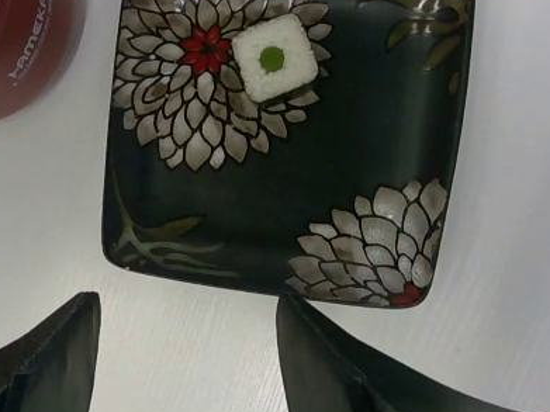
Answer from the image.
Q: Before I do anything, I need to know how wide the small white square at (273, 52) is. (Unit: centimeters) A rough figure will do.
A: 4 centimeters wide.
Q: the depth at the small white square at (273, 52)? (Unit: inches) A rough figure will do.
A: Roughly 12 inches.
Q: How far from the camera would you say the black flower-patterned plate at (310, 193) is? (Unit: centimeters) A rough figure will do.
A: Roughly 32 centimeters.
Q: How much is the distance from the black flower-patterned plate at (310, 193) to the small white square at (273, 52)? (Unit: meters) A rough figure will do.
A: It comes to 0.08 meters.
